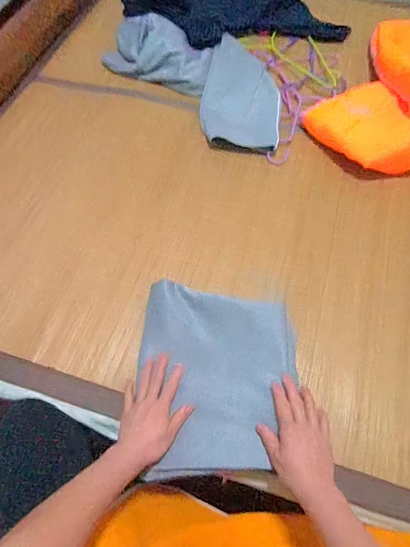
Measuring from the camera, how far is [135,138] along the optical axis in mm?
850

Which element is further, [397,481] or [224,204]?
[224,204]

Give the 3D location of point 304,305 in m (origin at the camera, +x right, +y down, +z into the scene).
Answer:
(0.183, 0.059, 0.660)

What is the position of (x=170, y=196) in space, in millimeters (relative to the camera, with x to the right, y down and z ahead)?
(-74, -162, 754)

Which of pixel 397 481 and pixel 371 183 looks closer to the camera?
pixel 397 481

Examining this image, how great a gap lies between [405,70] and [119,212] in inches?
29.68

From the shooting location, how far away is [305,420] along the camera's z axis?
511 mm

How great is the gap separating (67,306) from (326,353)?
18.44 inches

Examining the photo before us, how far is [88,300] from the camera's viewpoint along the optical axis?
0.66 metres

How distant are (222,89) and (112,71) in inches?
12.66

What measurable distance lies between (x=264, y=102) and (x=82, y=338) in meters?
0.68

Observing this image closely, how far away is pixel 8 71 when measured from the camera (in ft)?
3.01

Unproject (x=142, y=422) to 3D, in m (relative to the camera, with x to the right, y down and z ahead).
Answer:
(-0.089, 0.212, 0.507)

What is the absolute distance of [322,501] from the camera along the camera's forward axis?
16.99 inches

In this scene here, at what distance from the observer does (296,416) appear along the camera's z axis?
1.674ft

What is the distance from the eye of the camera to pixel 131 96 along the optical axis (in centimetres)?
91.8

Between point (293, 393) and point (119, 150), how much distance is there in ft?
2.10

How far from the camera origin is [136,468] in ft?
1.49

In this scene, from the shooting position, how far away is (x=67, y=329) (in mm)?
633

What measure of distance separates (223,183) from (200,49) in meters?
0.42

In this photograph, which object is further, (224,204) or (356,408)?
(224,204)

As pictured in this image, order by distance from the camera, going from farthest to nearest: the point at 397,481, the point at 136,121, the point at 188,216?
the point at 136,121 > the point at 188,216 > the point at 397,481

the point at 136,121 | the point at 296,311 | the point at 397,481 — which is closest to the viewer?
the point at 397,481
